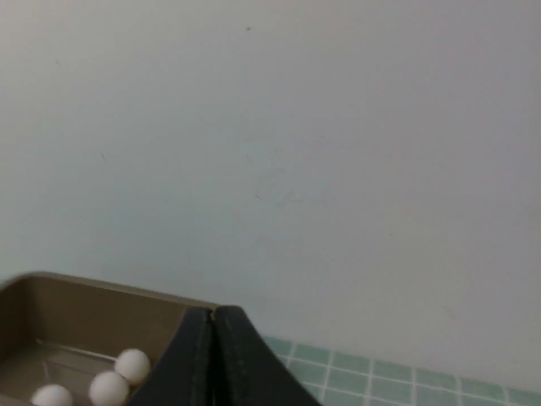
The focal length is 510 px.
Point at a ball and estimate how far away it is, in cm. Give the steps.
Pixel: (109, 385)
Edge pixels: (89, 388), (128, 388)
Apparent size = 128 - 89 = 39 px
Actual size ≈ 4.1 cm
Depth = focal length * actual size / apparent size = 510 * 4.1 / 39 = 53.6 cm
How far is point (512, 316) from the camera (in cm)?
56.8
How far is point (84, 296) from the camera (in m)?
0.640
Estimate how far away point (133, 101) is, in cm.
64.9
